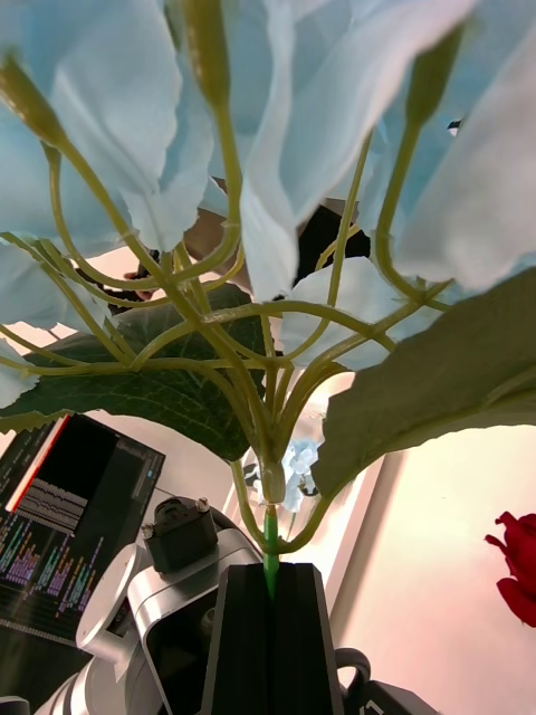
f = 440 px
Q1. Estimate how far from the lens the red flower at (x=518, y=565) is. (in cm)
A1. Roughly 32.4 centimeters.

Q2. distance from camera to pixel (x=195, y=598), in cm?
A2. I'd say 12.9 centimeters.

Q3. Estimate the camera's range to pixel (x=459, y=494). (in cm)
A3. Close to 47.1 centimeters.

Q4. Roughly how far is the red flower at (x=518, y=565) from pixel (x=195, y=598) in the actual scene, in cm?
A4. Somewhere around 29.9 centimeters.

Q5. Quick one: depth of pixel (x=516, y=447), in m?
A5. Its depth is about 0.434 meters.

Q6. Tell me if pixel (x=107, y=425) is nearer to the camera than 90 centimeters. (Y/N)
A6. N

